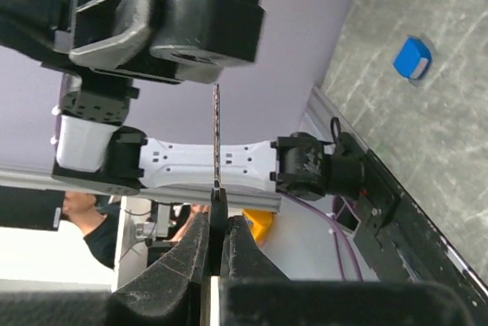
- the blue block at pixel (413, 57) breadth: 4.5cm.
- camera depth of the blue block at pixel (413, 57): 51.0cm.
